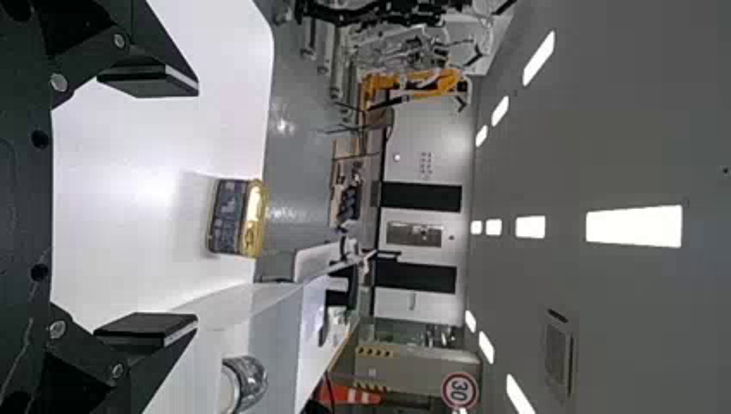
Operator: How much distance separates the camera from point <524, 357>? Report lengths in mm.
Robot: 4759 mm
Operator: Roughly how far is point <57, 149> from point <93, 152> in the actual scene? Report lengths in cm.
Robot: 3.0 cm
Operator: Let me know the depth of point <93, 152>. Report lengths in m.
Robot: 0.286 m
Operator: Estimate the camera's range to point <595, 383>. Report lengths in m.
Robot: 3.161 m
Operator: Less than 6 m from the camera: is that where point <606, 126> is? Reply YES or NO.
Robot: YES
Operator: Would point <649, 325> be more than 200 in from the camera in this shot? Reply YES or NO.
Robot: NO
